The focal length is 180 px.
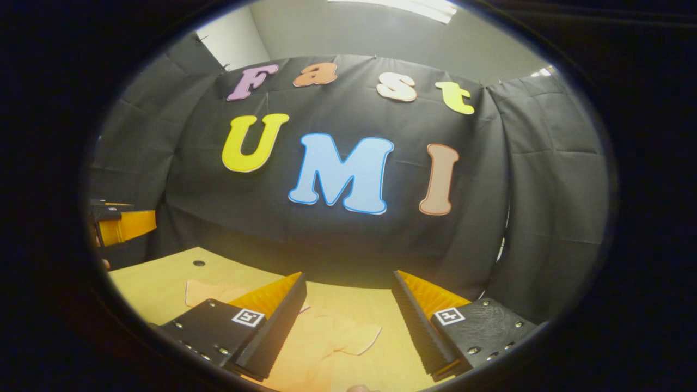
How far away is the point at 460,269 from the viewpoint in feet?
1.872

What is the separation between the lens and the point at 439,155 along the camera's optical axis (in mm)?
575

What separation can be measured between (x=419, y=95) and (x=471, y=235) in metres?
0.724

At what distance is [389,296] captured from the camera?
0.555 meters

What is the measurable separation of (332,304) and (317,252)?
0.222 metres

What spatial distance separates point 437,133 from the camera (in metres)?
0.579

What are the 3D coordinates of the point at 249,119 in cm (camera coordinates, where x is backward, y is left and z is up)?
(-60.9, 45.5, 42.2)

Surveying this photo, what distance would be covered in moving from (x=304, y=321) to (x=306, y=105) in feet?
2.857

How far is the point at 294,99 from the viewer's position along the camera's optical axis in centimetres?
61.9

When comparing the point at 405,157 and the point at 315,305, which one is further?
the point at 405,157

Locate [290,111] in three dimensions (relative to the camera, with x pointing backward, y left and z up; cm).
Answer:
(-61.5, 24.9, 43.0)

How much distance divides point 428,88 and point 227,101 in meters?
1.045

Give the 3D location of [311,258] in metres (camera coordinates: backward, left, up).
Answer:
(-0.602, 0.141, -0.243)

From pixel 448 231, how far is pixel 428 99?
655 millimetres

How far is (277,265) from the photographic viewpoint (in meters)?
0.598

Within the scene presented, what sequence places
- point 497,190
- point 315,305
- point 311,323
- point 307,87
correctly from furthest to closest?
1. point 307,87
2. point 497,190
3. point 315,305
4. point 311,323

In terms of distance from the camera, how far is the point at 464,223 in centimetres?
59.4

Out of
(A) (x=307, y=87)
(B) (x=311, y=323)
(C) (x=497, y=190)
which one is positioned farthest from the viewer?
(A) (x=307, y=87)

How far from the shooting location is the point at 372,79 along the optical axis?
604 mm

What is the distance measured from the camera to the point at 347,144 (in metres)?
0.599

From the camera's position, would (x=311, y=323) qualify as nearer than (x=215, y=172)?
Yes

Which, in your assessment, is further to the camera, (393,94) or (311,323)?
(393,94)

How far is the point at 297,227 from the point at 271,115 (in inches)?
21.46
